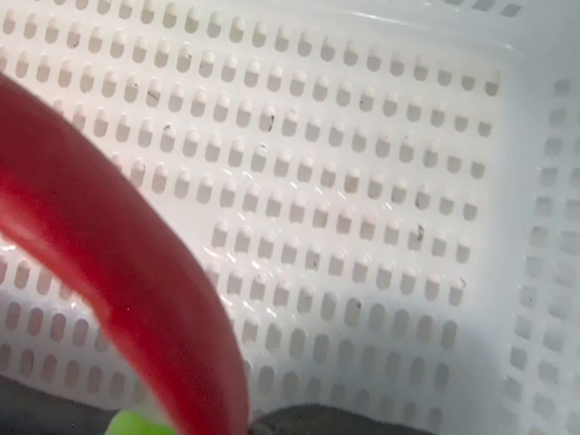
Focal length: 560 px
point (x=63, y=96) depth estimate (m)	0.223
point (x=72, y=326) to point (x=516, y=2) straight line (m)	0.213
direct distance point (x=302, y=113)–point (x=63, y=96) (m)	0.102
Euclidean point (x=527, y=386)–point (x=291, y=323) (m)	0.089
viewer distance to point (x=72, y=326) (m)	0.230
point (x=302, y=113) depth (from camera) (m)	0.231
